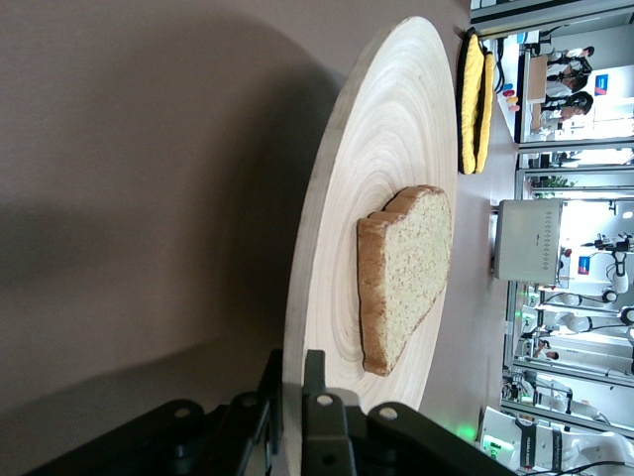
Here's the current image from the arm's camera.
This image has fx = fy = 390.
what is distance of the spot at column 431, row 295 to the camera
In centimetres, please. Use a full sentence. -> In this image, the depth of the spot at column 431, row 295 is roughly 33.5 centimetres.
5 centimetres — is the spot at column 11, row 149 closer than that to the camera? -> No
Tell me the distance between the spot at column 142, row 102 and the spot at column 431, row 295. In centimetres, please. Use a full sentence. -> In the real scene, the spot at column 142, row 102 and the spot at column 431, row 295 are separated by 26.8 centimetres, point to point.
